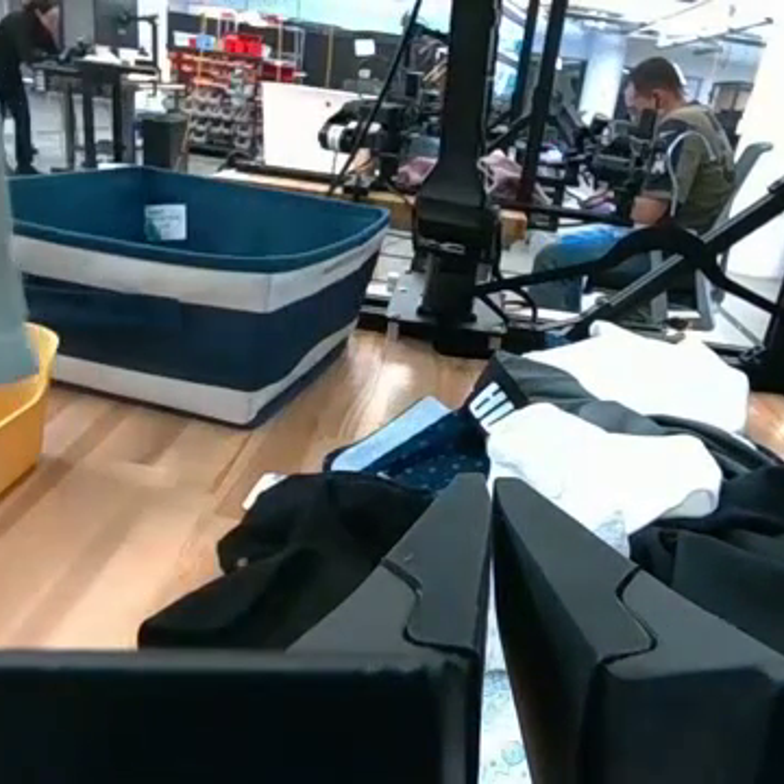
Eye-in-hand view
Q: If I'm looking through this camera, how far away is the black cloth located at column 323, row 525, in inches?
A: Approximately 13.2 inches
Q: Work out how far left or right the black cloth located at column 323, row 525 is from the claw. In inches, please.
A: Left: 2.4 inches
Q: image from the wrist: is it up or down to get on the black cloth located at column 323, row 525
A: Down
